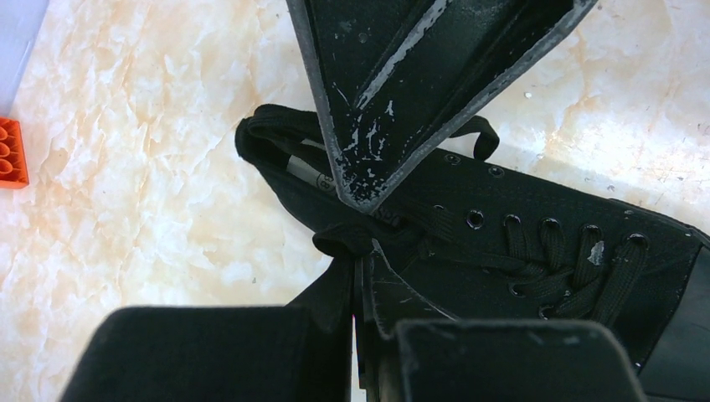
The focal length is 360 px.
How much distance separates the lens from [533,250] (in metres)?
0.154

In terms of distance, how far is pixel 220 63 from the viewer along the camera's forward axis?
270 mm

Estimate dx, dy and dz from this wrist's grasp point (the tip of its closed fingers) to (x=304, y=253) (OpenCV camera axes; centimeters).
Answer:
(-3.7, 1.5, 8.8)

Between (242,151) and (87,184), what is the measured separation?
0.704ft

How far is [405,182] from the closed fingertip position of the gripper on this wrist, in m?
0.036

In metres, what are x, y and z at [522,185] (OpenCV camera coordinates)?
(0.073, -0.007, 0.163)

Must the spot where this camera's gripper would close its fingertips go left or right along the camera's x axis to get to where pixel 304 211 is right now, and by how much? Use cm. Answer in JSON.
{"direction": "left", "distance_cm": 2.9}

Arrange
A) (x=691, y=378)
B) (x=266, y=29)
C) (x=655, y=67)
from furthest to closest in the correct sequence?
1. (x=266, y=29)
2. (x=655, y=67)
3. (x=691, y=378)

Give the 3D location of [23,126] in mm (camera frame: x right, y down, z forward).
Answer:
(-311, -69, 330)

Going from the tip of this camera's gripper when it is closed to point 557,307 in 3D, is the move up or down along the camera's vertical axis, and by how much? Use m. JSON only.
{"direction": "down", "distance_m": 0.027}

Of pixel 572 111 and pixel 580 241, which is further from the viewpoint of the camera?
pixel 572 111

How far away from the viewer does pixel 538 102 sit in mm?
203

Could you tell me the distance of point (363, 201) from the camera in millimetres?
118

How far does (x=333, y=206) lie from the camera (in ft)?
0.565

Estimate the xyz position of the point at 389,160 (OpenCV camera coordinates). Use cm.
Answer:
(0.9, -1.2, 10.9)

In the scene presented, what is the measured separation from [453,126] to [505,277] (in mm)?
91

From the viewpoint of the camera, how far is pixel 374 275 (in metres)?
0.108

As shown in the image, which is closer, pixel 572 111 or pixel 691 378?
pixel 691 378

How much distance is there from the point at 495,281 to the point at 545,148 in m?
0.085

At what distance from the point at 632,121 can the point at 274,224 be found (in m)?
0.218

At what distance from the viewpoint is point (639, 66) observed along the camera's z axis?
0.624 feet

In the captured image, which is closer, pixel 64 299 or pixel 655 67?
pixel 655 67

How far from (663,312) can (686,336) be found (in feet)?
0.034

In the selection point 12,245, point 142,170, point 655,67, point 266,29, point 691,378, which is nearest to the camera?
point 691,378

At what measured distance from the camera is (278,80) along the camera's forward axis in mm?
254

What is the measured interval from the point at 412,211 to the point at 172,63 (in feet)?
0.797

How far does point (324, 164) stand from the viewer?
16.8 cm
